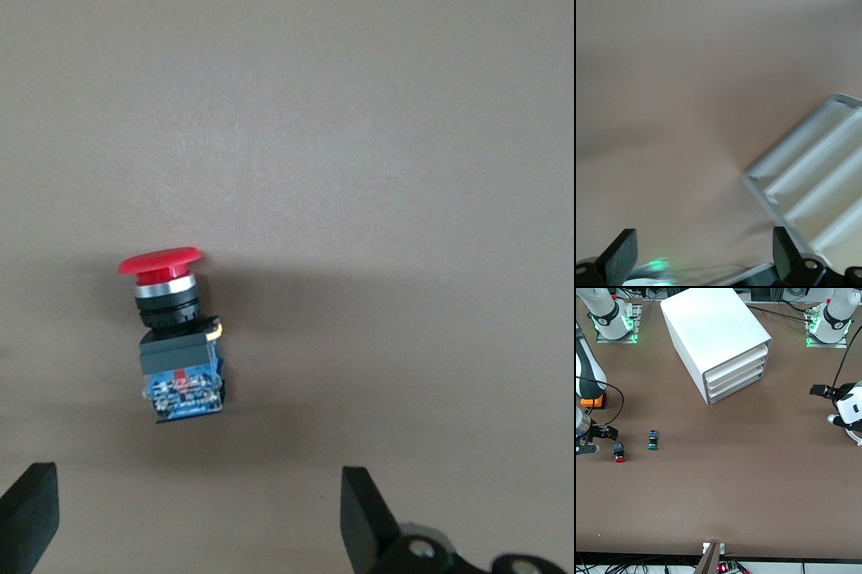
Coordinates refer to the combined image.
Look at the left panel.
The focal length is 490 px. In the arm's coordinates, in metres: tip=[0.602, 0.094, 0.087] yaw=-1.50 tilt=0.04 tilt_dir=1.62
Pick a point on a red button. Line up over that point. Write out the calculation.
Red button: pixel (171, 330)
Where the gripper would land: (216, 413)
Gap right in the image ≈ -0.020 m
Gap up in the image ≈ 0.040 m
Image right, in the arm's axes = (cos(yaw), sin(yaw)) = (cos(-1.50), sin(-1.50)) = (0.071, -0.997)
Image up, in the arm's axes = (-sin(yaw), cos(yaw)) = (0.997, 0.071)
Move = gap right × image right + gap up × image up = -0.020 × (0.071, -0.997) + 0.040 × (0.997, 0.071) = (0.038, 0.023) m
New position = tip + move = (0.602, 0.094) + (0.038, 0.023) = (0.640, 0.117) m
Length of the move = √(0.038² + 0.023²) = 0.044 m
Already lined up (within 0.02 m)? 0.044 ≥ 0.02, so no
